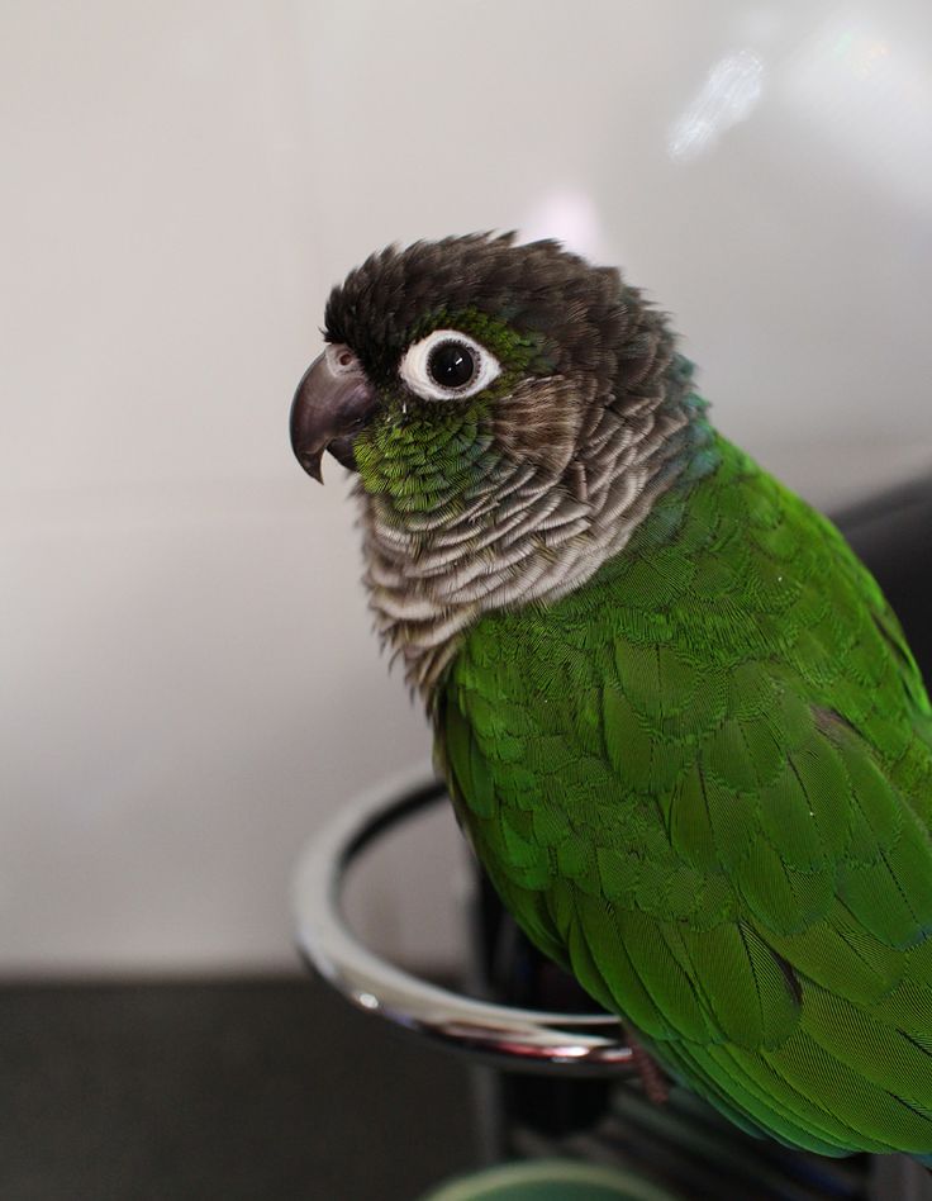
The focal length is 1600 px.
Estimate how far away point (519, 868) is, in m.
0.264
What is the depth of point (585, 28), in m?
0.371
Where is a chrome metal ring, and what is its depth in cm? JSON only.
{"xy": [415, 993], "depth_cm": 28.5}
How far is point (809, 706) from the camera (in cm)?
25.4
